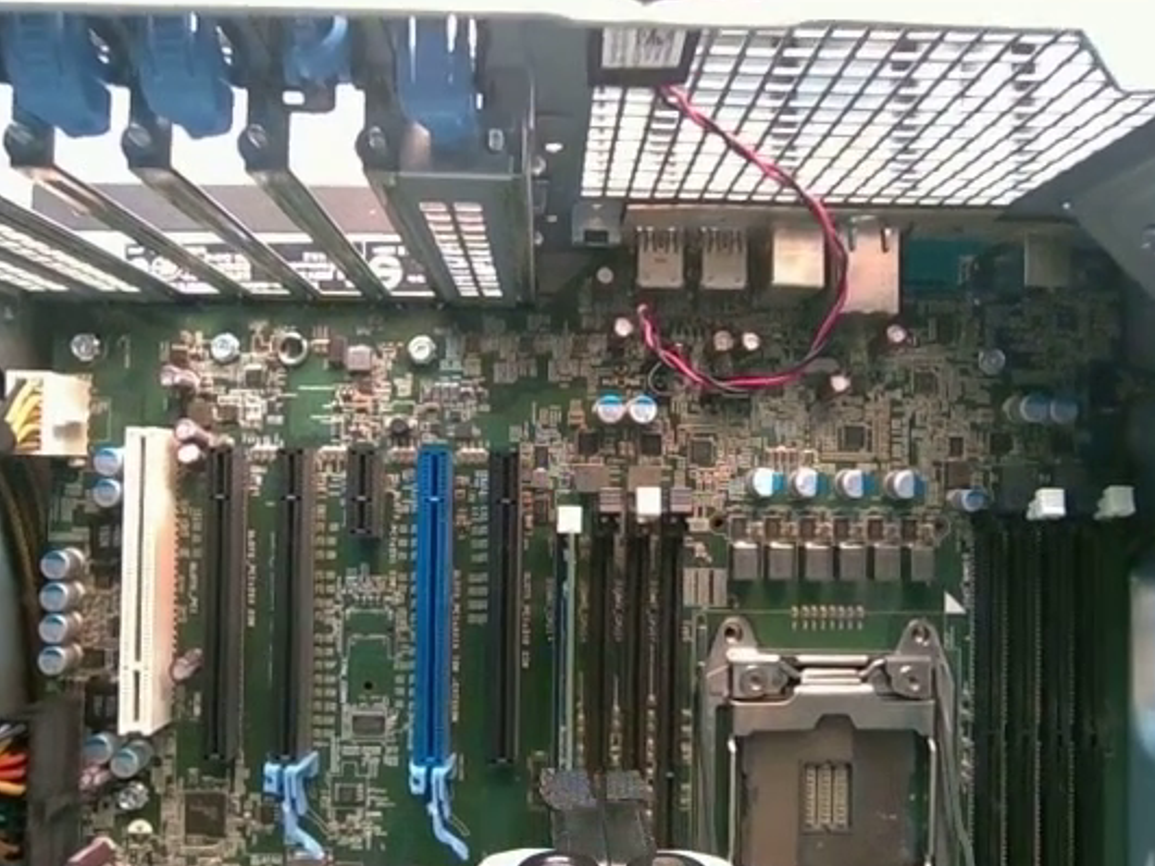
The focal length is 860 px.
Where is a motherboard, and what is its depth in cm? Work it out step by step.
Location: (438, 579)
Edge pixels: (48, 614), (1063, 597)
Span in pixels = √((1063 − 48)² + (614 − 597)²) = 1015 px
Actual span ≈ 29.8 cm
Distance from the camera = focal length × actual span ÷ span in pixels = 860 × 29.8 ÷ 1015 = 25.2 cm
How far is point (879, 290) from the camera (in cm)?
22.8
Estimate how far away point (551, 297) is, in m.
0.256
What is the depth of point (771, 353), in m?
0.256
